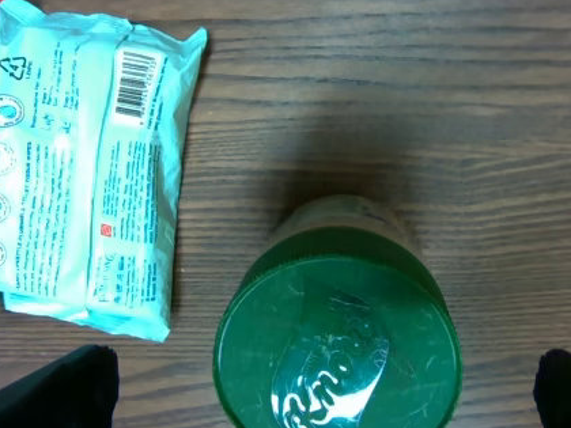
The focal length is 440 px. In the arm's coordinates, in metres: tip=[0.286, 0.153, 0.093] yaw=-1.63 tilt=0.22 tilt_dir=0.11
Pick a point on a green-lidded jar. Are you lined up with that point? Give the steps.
Green-lidded jar: pixel (339, 355)
Going straight down, the gripper lands at: (330, 331)
Offset right in the image ≈ 0.002 m
Offset up in the image ≈ -0.006 m
Image right, in the arm's axes = (cos(yaw), sin(yaw)) = (cos(-1.63), sin(-1.63)) = (-0.059, -0.998)
Image up, in the arm's axes = (-sin(yaw), cos(yaw)) = (0.998, -0.059)
Move = offset right × image right + offset up × image up = 0.002 × (-0.059, -0.998) + (-0.006) × (0.998, -0.059) = (-0.006, -0.002) m
Target = tip + move = (0.286, 0.153) + (-0.006, -0.002) = (0.280, 0.151) m
Distance to move = √((-0.006)² + (-0.002)²) = 0.006 m
Lined up (within 0.02 m)? 0.006 < 0.02, so yes
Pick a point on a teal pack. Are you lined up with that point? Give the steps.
Teal pack: pixel (94, 75)
Going straight down, the gripper lands at: (330, 331)
Offset right in the image ≈ -0.093 m
Offset up in the image ≈ 0.069 m
Image right, in the arm's axes = (cos(yaw), sin(yaw)) = (cos(-1.63), sin(-1.63)) = (-0.059, -0.998)
Image up, in the arm's axes = (-sin(yaw), cos(yaw)) = (0.998, -0.059)
Move = offset right × image right + offset up × image up = -0.093 × (-0.059, -0.998) + 0.069 × (0.998, -0.059) = (0.074, 0.089) m
Target = tip + move = (0.286, 0.153) + (0.074, 0.089) = (0.360, 0.242) m
Distance to move = √(0.074² + 0.089²) = 0.116 m
Lined up (within 0.02 m)? 0.116 ≥ 0.02, so no
